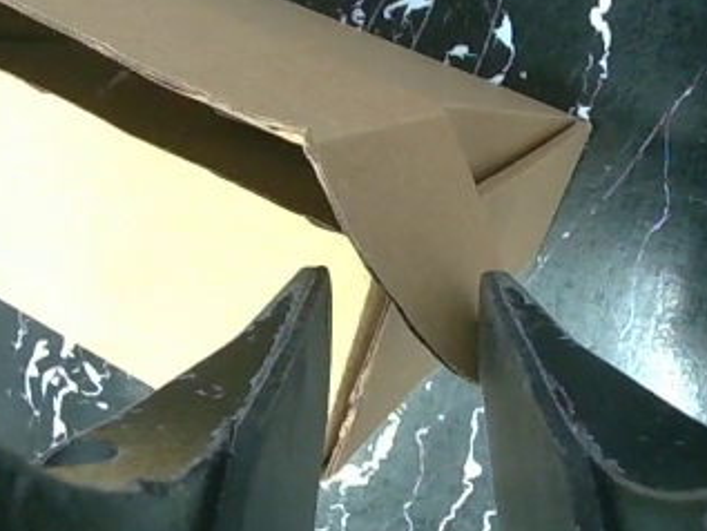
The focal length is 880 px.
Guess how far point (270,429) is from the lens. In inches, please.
Roughly 3.4in from the viewpoint.

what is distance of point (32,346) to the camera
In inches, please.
Approximately 18.3in.

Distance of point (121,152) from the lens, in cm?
It's roughly 19.2cm from the lens.

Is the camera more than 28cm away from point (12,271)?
No.

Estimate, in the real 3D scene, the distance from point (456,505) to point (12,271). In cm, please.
Approximately 23.1cm.

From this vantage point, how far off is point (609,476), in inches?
Maybe 2.5in.

